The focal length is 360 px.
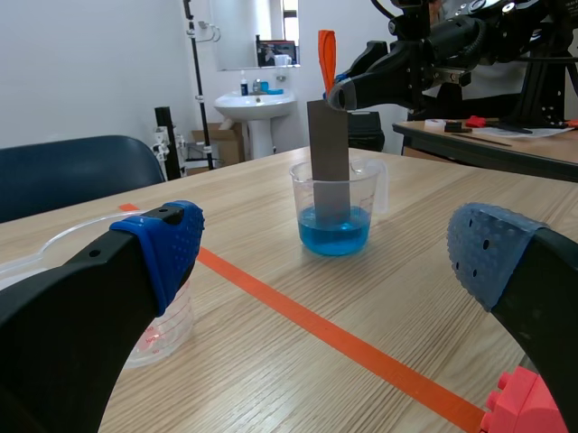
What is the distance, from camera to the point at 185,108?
2323mm

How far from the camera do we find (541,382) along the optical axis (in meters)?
0.170

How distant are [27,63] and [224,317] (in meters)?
2.094

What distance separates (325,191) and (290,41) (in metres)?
2.577

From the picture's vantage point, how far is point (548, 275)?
75 millimetres

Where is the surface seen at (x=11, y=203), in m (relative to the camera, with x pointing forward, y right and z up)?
(0.629, -0.502, 0.035)

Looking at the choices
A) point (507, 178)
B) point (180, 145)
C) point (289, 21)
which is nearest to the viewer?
point (507, 178)

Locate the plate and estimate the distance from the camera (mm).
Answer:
(330, 158), 353 mm

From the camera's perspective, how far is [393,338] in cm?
26.0

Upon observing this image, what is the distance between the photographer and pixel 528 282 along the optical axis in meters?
0.081

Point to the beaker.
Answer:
(334, 212)

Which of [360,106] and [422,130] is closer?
[360,106]

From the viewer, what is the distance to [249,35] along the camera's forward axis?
2533 mm

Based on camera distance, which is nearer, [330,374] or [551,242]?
[551,242]

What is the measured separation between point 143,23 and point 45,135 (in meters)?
0.840

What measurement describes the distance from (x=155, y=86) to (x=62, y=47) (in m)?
0.498

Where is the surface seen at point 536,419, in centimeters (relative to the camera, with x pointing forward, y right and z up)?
(15.4, 10.7, -8.6)

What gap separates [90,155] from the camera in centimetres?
69.1

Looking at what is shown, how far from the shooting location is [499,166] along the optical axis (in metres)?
0.768
